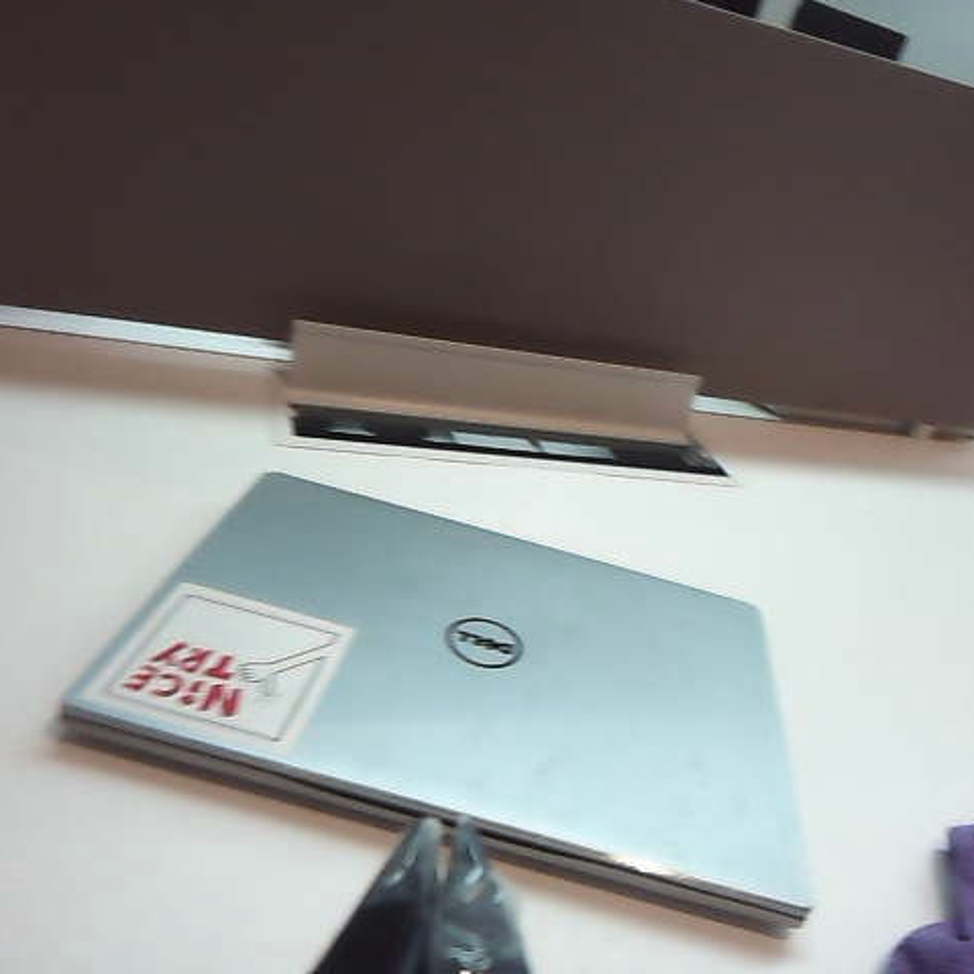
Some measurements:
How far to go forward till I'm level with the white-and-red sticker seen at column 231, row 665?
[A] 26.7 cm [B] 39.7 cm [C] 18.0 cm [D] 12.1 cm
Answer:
[A] 26.7 cm
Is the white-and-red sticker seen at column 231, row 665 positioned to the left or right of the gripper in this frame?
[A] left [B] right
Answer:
[A] left
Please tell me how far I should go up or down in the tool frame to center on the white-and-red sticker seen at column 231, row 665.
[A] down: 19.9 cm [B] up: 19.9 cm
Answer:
[A] down: 19.9 cm
